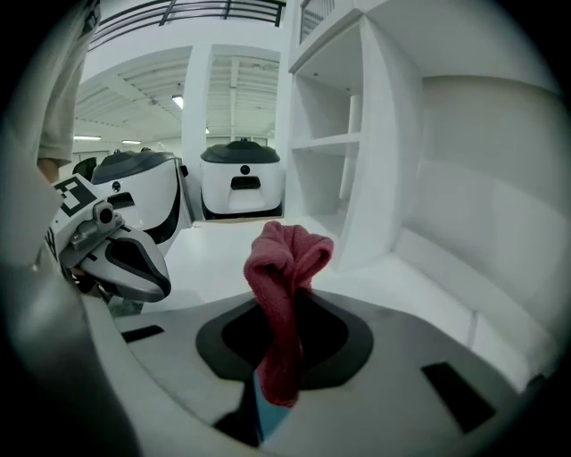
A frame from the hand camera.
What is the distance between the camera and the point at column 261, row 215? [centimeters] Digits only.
84.7
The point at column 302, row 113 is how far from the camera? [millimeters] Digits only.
339
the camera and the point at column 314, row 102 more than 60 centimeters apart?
no
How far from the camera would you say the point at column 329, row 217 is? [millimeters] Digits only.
508
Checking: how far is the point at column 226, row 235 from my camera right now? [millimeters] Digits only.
366
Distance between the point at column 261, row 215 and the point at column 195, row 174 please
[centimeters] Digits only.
102.9
